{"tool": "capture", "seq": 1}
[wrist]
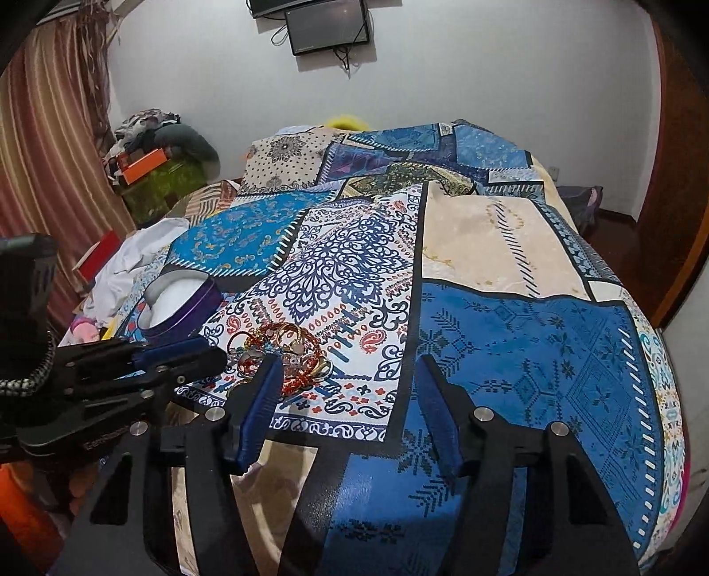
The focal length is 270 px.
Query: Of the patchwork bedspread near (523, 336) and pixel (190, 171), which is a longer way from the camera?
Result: pixel (190, 171)
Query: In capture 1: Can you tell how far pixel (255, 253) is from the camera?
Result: 331 mm
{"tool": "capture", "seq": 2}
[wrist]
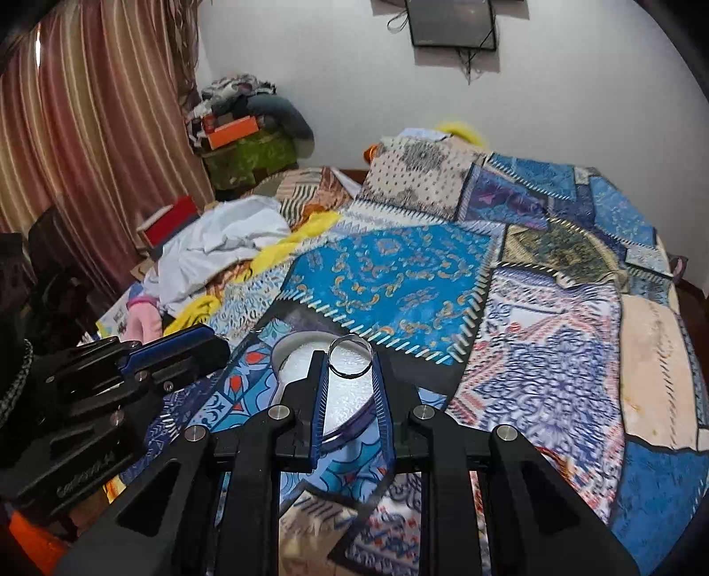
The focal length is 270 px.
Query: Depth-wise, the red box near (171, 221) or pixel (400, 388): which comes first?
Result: pixel (400, 388)
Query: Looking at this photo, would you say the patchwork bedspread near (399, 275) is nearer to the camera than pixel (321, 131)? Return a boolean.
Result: true
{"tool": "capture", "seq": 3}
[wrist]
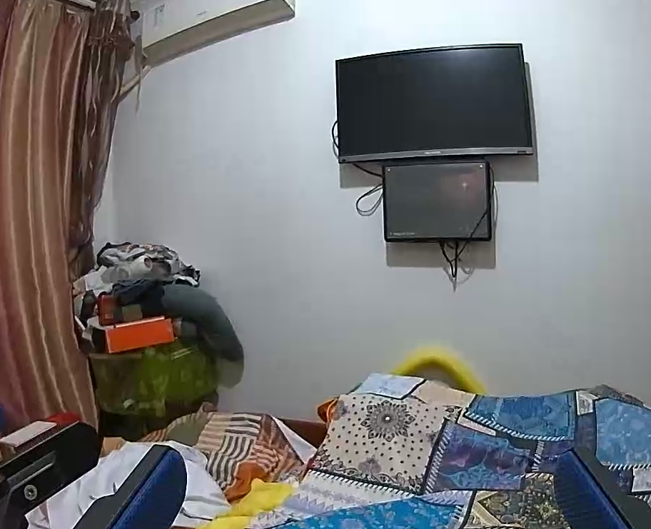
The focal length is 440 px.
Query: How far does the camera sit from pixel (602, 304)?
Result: 1379 mm
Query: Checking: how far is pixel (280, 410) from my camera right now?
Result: 1924 mm
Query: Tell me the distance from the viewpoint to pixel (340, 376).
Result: 1803 mm
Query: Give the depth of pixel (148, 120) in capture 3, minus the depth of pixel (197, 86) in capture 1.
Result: 990 mm
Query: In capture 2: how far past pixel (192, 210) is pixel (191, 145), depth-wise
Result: 317 mm
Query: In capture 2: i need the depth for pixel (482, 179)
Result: 506 mm
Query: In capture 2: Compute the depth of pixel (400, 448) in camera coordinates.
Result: 67 mm
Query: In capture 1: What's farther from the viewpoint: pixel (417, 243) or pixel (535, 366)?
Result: pixel (417, 243)
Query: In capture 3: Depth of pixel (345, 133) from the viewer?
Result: 1658 mm
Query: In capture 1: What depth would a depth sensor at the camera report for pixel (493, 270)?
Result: 213 mm
